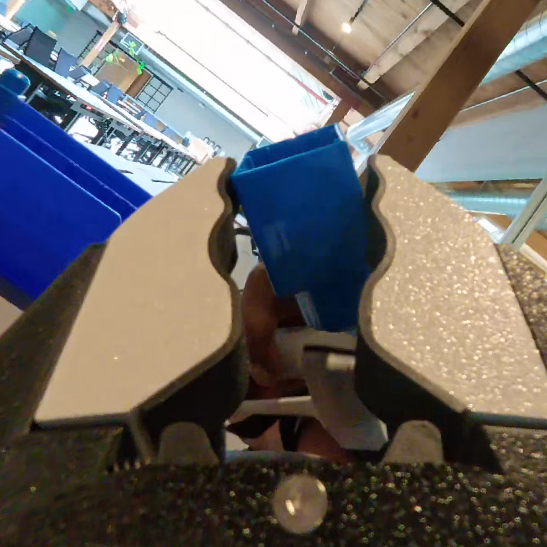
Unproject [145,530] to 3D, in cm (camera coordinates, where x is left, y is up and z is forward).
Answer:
(1.3, -2.6, 5.4)

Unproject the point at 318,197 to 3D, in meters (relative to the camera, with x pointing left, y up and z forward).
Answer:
(-0.013, 0.021, 0.120)

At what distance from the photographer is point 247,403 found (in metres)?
0.17

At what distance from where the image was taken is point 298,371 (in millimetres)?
234

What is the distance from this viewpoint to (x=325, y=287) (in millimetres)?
131

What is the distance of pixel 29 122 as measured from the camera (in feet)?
1.82

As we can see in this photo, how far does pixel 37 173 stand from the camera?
1.221 ft

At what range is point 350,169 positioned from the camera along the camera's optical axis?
11.6 centimetres

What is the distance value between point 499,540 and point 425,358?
2.6 centimetres

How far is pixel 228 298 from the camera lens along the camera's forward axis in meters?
0.08

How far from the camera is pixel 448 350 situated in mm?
73

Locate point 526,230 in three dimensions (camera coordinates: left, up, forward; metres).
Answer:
(-1.810, 0.317, 3.046)

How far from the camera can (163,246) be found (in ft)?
0.31
